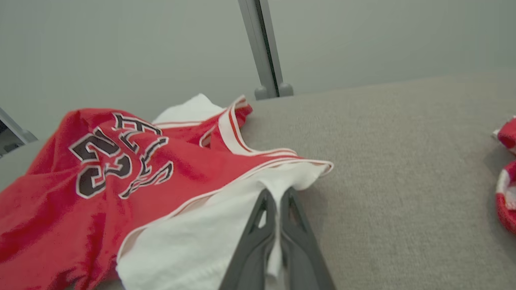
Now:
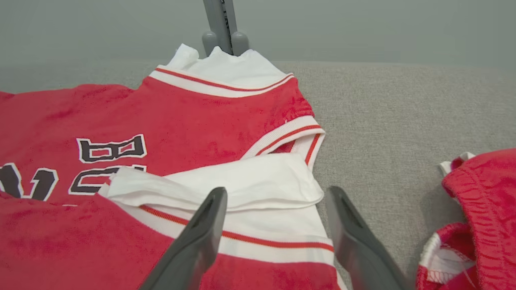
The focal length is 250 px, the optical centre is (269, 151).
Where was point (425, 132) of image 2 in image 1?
[472, 115]
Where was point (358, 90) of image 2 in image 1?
[404, 97]
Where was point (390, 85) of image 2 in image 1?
[431, 89]
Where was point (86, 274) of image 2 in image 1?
hidden
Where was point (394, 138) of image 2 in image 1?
[447, 122]
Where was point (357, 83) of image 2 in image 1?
[402, 92]
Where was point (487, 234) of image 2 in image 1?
out of view
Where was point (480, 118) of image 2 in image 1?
out of view
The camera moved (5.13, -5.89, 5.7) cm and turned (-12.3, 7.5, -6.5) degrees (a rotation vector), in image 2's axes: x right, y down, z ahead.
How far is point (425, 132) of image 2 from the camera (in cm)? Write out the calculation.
Match in image 1: (472, 115)
Lens distortion: too large to triangulate
Depth by eye ~ 23.0 cm
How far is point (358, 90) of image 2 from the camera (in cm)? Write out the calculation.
Match in image 1: (404, 97)
Lens distortion: small
Without the rotation = (404, 97) rotated by (12.3, -7.5, 6.5) degrees = (379, 57)
Parallax in y = 57 - 90 = -33 px
Pixels from centre = 57 - 151 = -94 px
Depth = (focal length * move down - pixels from centre * move ahead) / parallax = (250 * (-5.89) - (-94) * 5.7) / (-33) = (-1472.5 - (-535.8)) / (-33) = -936.7 / (-33) = 28.4 cm
